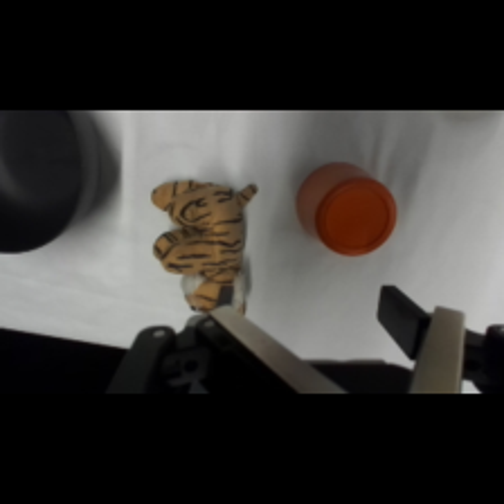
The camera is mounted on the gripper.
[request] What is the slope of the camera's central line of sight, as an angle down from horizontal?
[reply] about 73 deg
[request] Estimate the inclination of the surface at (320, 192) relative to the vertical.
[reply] about 9 deg
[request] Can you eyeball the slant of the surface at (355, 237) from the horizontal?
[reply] about 3 deg
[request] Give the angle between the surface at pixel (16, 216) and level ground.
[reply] about 57 deg
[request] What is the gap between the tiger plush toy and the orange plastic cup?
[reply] about 4.2 centimetres
